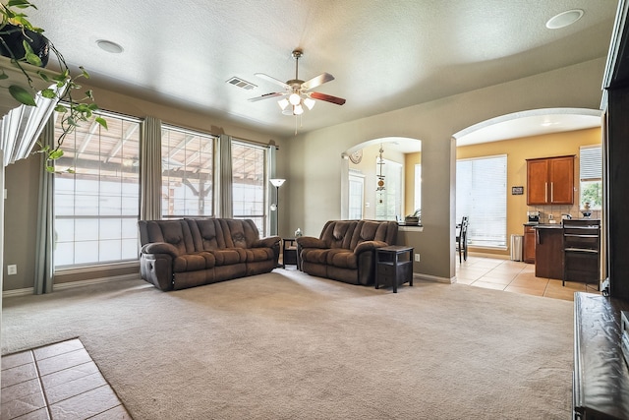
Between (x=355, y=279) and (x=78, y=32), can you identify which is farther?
(x=355, y=279)

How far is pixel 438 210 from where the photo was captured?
198 inches

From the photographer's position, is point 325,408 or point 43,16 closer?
point 325,408

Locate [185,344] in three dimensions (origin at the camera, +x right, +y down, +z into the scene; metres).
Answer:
(-1.09, 1.14, 2.54)

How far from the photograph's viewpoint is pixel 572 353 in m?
2.43

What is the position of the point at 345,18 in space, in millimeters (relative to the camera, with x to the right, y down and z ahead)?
(303, -1874, 2943)

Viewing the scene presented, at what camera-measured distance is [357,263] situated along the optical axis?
15.3 ft

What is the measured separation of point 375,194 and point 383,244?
4.07 m

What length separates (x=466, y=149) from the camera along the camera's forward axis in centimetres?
855

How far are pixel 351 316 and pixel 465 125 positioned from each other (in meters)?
3.51

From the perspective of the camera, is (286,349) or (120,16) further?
(120,16)

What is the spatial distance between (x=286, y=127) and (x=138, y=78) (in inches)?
121

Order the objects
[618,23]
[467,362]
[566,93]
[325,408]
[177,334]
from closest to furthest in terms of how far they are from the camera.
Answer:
1. [618,23]
2. [325,408]
3. [467,362]
4. [177,334]
5. [566,93]

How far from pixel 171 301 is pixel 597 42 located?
576 centimetres

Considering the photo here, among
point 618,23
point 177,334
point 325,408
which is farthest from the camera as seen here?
point 177,334

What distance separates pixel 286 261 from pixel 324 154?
2485 mm

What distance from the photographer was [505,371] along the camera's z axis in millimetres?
2150

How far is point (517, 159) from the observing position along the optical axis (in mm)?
7723

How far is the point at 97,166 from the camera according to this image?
15.6 ft

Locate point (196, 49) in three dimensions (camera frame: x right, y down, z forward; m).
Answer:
(-1.39, -1.88, 3.53)

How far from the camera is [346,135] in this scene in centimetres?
635

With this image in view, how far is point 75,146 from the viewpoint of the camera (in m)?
4.60

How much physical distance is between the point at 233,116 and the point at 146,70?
206cm
